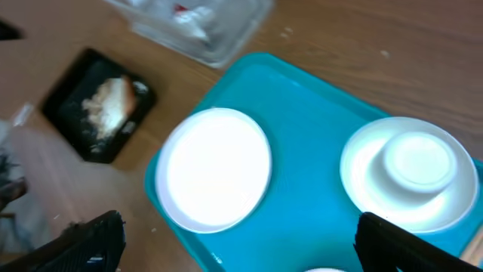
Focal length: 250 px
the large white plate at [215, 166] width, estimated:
0.186 m.
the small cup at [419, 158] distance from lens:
0.212 m.
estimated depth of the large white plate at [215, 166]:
0.374 m.
